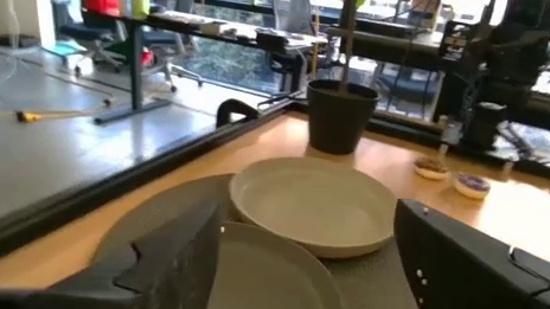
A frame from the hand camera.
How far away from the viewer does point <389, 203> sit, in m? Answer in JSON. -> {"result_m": 0.456}
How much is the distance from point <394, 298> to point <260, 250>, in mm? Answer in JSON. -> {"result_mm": 124}
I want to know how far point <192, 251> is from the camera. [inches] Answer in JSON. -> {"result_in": 3.1}
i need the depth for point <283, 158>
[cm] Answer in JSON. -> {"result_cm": 52.0}
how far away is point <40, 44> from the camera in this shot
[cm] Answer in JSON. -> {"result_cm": 430.0}
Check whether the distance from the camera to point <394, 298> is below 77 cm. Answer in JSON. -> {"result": true}
